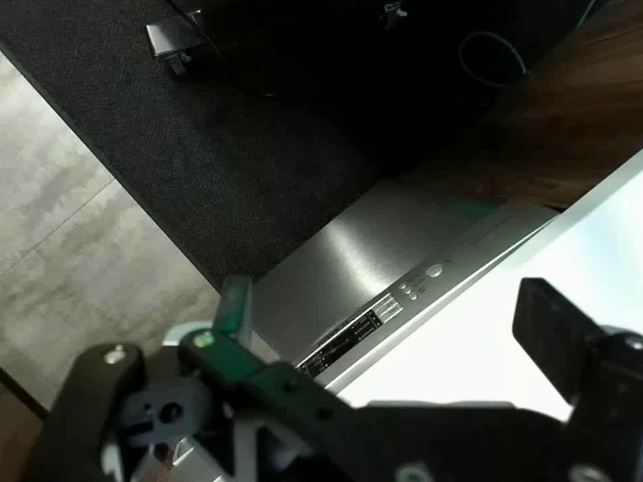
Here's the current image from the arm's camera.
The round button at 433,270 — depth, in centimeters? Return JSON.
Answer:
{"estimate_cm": 62.1}
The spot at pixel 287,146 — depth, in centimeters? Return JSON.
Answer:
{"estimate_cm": 140.8}
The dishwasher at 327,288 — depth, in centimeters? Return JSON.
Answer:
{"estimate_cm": 86.4}
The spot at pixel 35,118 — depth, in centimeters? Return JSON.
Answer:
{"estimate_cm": 134.2}
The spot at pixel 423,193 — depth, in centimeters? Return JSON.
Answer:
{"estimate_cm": 96.0}
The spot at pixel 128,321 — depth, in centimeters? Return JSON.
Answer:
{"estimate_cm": 149.1}
